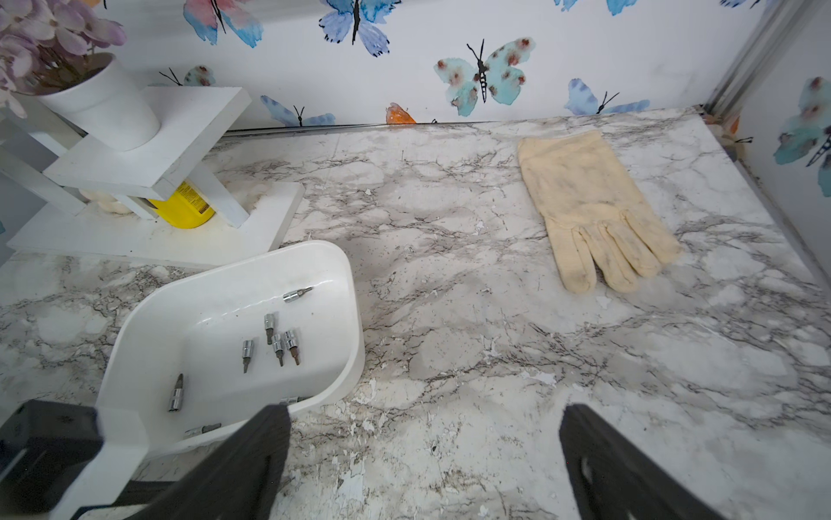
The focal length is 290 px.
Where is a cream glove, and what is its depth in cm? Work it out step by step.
Pixel: (584, 203)
Endpoints: (531, 138), (637, 286)
Size in pixels = √((637 − 531)² + (286 − 138)²) = 182 px
Real size ≈ 24.1 cm
Distance from the camera = focal length × real size ÷ size in pixels = 290 × 24.1 ÷ 182 = 38.4 cm
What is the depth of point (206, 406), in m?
0.309
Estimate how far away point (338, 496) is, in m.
0.259
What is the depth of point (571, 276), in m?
0.327
